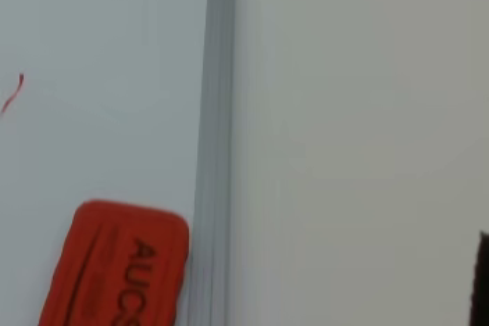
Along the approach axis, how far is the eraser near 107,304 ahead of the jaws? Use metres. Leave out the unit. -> 0.211
